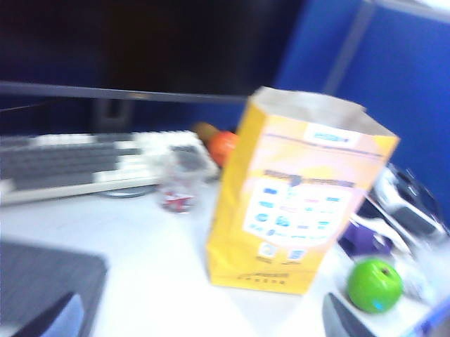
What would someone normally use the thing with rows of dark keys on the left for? It is a keyboard, normally used for typing on a computer.
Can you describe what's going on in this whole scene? This is a white tabletop with a yellow-orange package standing in the middle and a green, apple-like item near it. Behind them are a keyboard, a dark screen and a few blurry small items, with a blue surface on the right. The tips of what look like gripper fingers show at the bottom edge.
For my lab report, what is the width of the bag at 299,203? About 0.167m
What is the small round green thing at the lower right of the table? It looks like a green apple, possibly a toy one.
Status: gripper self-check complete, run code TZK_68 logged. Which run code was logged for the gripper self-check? TZK_68
